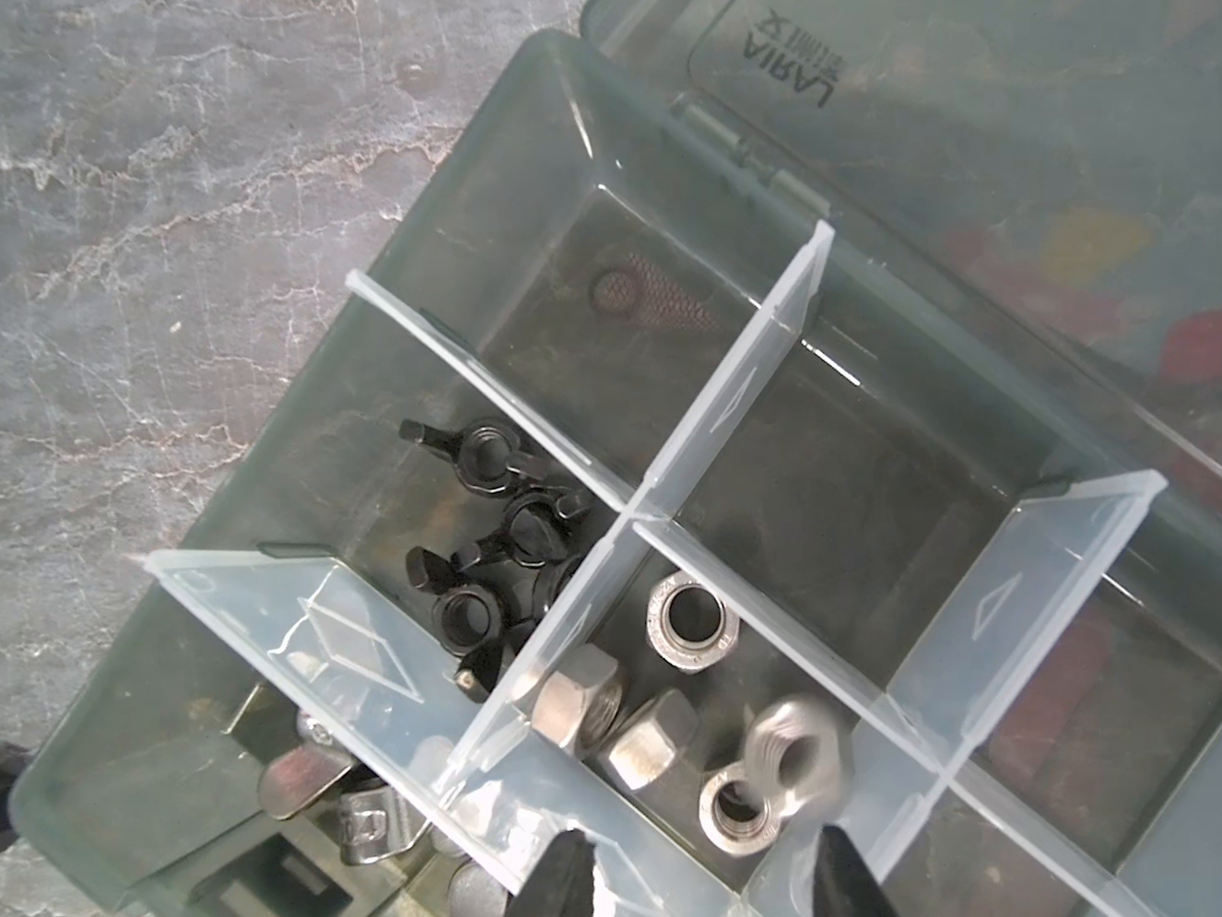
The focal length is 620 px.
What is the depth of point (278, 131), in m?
0.19
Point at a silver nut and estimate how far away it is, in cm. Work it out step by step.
Position in the image: (691, 623)
Edge pixels: (650, 594), (725, 655)
Apparent size = √((725 − 650)² + (655 − 594)²) = 97 px
Actual size ≈ 2.4 cm
Distance from the camera = focal length × actual size ÷ apparent size = 620 × 2.4 ÷ 97 = 15.3 cm
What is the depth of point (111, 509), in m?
0.19
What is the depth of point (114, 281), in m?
0.19
